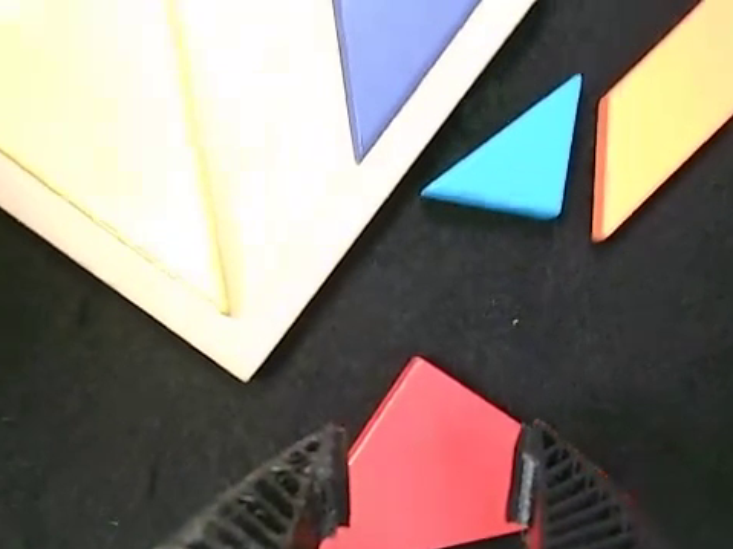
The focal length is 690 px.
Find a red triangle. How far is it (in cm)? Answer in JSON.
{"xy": [435, 490], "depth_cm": 17.6}
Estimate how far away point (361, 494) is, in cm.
17.4
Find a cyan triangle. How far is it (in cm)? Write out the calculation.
Position in the image: (519, 153)
Opposite edges: (498, 132), (560, 213)
Size in the image = sqrt((560 - 498)^2 + (213 - 132)^2) = 102 px
True size: about 2.5 cm
Distance = focal length * true size / size in the image = 690 * 2.5 / 102 = 16.9 cm
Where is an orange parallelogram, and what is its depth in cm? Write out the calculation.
Position in the image: (672, 115)
Opposite edges: (626, 75), (699, 149)
Size in the image = sqrt((699 - 626)^2 + (149 - 75)^2) = 104 px
True size: about 2.6 cm
Distance = focal length * true size / size in the image = 690 * 2.6 / 104 = 17.2 cm
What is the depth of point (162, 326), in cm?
17.1
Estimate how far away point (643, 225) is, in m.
0.181
